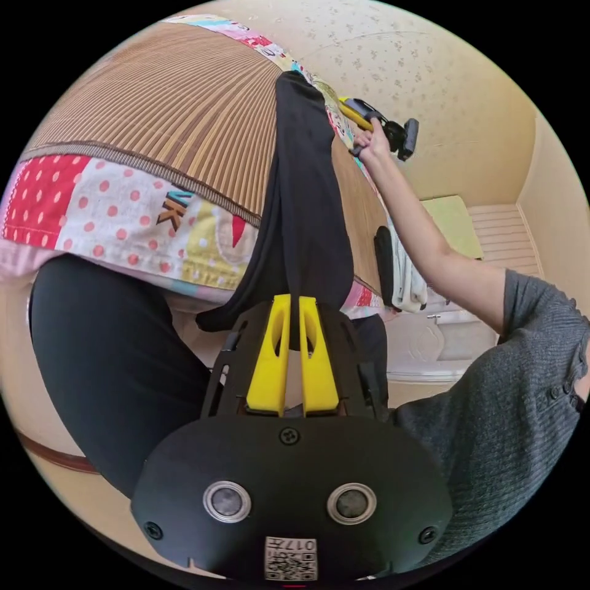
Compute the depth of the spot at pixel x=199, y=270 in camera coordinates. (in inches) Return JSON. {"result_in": 6.8}
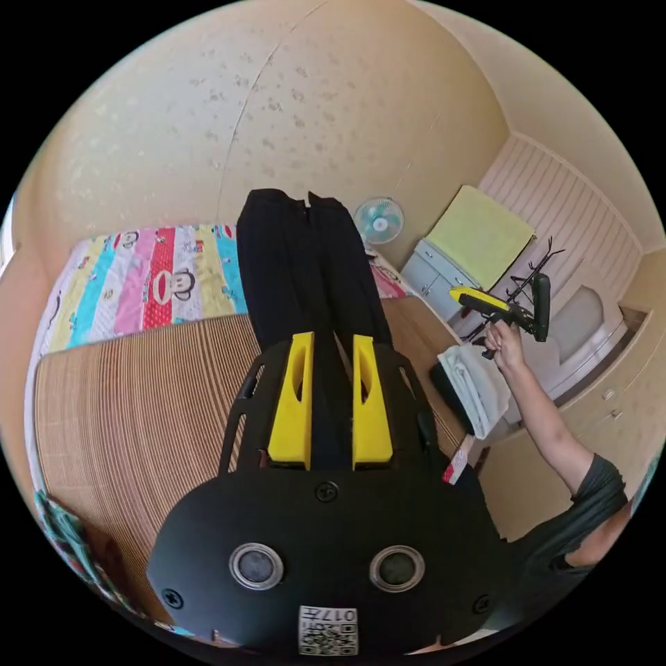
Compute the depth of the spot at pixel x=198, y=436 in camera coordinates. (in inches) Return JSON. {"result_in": 15.1}
